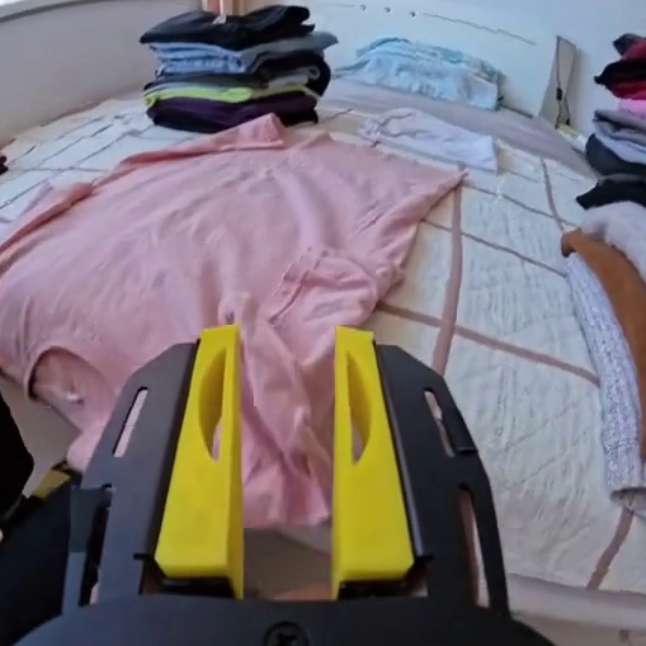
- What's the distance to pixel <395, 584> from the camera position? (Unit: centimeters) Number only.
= 5.5
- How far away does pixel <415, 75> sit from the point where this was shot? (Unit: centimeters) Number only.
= 154.6
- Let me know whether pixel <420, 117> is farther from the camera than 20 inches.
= yes
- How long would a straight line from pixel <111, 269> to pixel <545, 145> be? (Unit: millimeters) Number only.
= 1396
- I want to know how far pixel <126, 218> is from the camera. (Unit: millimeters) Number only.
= 431
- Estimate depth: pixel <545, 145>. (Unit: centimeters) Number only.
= 107.7
